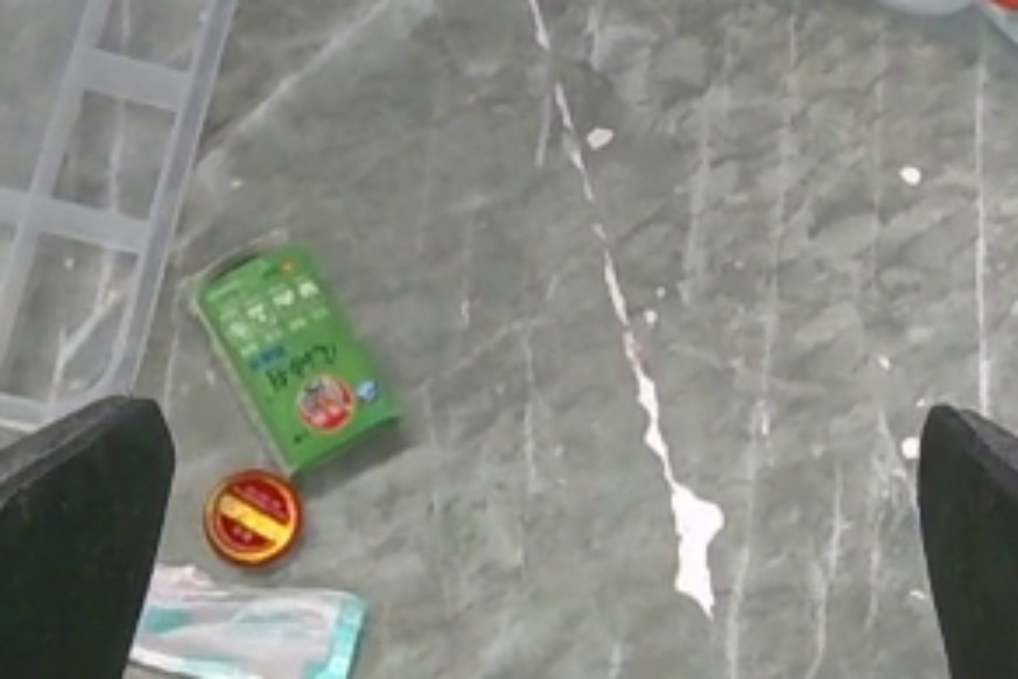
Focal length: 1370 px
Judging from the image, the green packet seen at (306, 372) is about 58 mm long.
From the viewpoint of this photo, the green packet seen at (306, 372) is 371 mm away.
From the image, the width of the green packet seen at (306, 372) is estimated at 33 mm.
